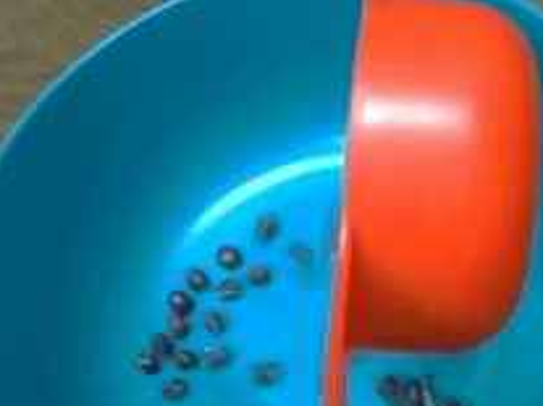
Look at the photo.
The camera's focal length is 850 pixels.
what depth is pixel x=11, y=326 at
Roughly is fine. 22cm
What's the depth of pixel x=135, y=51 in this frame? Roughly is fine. 25cm
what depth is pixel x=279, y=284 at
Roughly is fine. 26cm
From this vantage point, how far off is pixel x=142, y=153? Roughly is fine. 26cm
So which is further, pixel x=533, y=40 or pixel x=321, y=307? pixel x=321, y=307
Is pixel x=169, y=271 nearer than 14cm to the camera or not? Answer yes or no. no
